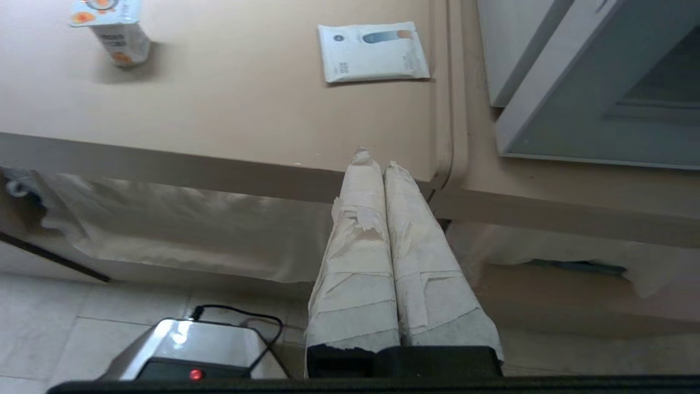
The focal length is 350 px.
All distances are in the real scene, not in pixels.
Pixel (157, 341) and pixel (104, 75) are 72.1 cm apart.
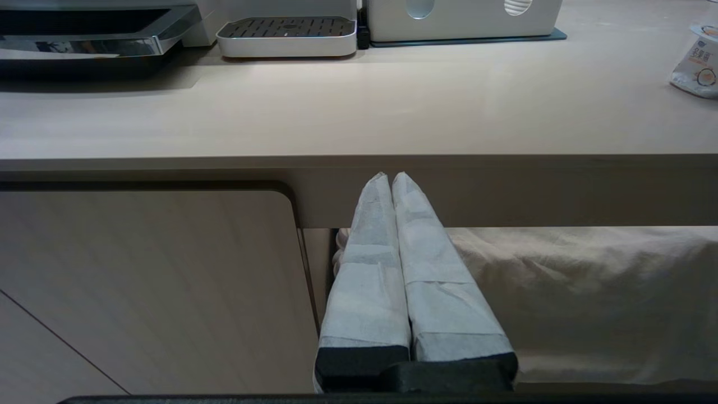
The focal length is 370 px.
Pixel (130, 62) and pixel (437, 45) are 40.4 cm apart.
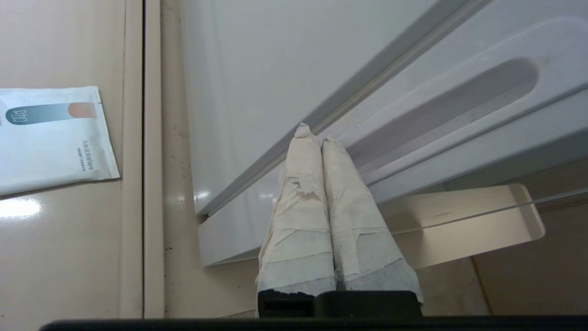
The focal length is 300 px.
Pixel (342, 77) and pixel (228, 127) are 10.8 cm apart.
